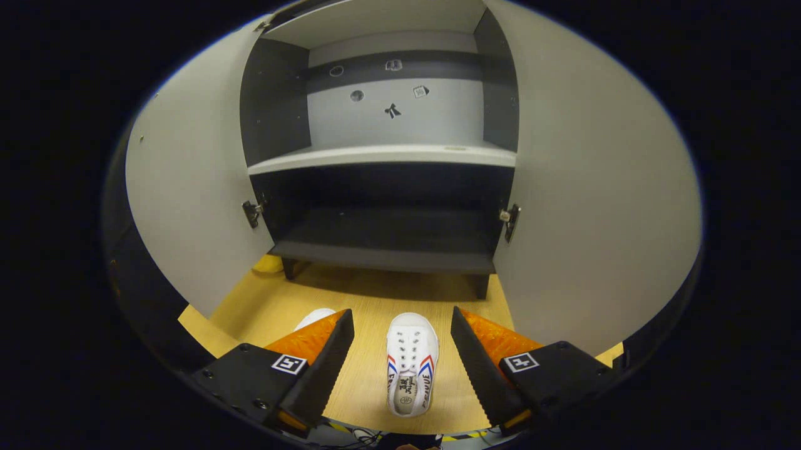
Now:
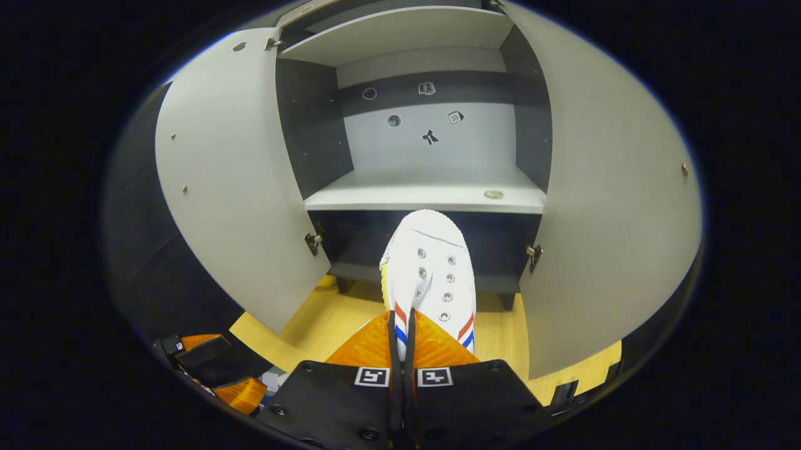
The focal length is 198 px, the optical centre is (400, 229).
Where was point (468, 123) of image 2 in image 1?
[433, 97]
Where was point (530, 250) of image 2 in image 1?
[505, 214]
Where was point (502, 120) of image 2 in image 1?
[469, 95]
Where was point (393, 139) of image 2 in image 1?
[354, 113]
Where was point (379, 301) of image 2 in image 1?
[333, 290]
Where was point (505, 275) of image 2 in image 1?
[477, 254]
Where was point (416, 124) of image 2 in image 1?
[379, 98]
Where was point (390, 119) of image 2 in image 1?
[353, 93]
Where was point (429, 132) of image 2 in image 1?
[392, 106]
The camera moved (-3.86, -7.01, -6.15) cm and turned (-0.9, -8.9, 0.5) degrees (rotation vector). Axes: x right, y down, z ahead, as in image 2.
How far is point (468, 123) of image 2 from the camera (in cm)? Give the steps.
Same point in image 1: (433, 97)
Lens distortion: too large to triangulate
Depth by eye ≈ 43.3 cm
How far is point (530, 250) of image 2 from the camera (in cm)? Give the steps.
Same point in image 1: (505, 214)
Lens distortion: too large to triangulate
Depth by eye ≈ 29.2 cm
